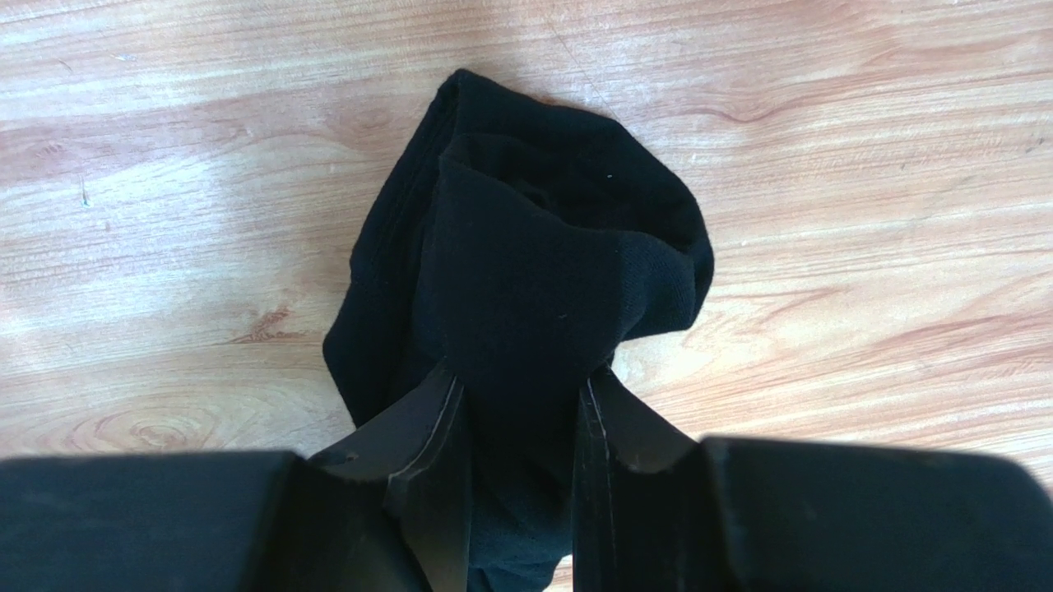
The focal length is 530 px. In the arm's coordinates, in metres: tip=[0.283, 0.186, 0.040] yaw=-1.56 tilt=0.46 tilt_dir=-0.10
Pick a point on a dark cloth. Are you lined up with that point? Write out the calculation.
Dark cloth: at (531, 256)
Going straight down, the gripper lands at: (517, 354)
Error right in the image ≈ 0.003 m
Error up in the image ≈ 0.034 m
Image right, in the arm's axes = (cos(yaw), sin(yaw)) = (cos(-1.56), sin(-1.56)) = (0.011, -1.000)
Image up, in the arm's axes = (-sin(yaw), cos(yaw)) = (1.000, 0.011)
Move = error right × image right + error up × image up = 0.003 × (0.011, -1.000) + 0.034 × (1.000, 0.011) = (0.034, -0.003) m
New position = tip + move = (0.283, 0.186) + (0.034, -0.003) = (0.317, 0.183) m
Length of the move = √(0.034² + (-0.003)²) = 0.034 m
Lined up (within 0.02 m)? 0.034 ≥ 0.02, so no
